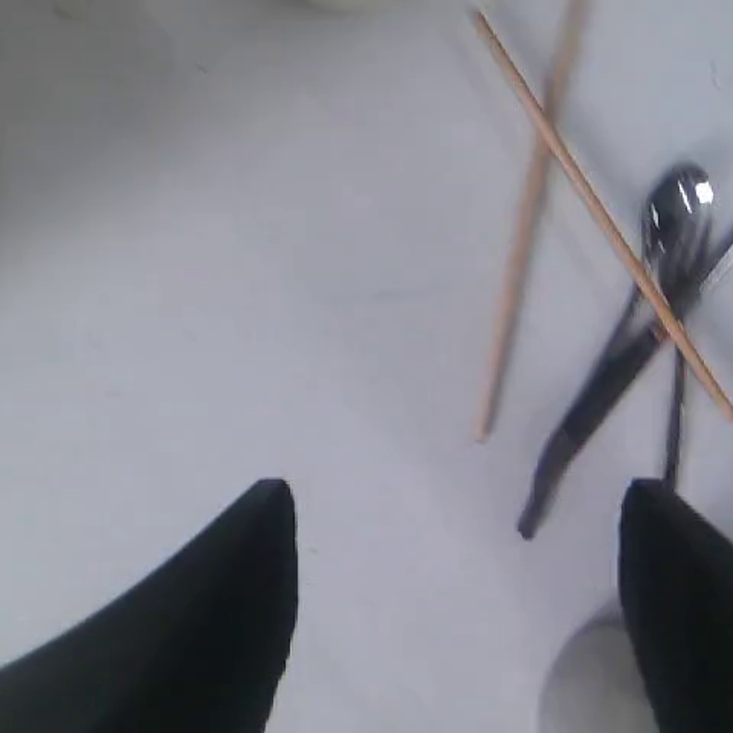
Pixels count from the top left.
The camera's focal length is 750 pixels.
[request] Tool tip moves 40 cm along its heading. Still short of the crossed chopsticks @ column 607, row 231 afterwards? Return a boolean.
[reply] false
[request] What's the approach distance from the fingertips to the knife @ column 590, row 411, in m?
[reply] It's 0.22 m.
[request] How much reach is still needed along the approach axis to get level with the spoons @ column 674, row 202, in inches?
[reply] I'd say 11 in.
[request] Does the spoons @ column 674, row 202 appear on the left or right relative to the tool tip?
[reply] Right, that's it.
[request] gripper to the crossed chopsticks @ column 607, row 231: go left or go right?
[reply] The answer is right.
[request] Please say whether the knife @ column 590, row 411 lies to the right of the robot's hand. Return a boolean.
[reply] true
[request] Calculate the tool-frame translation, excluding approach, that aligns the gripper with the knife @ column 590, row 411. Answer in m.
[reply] Move the gripper 0.06 m right and 0.09 m down.
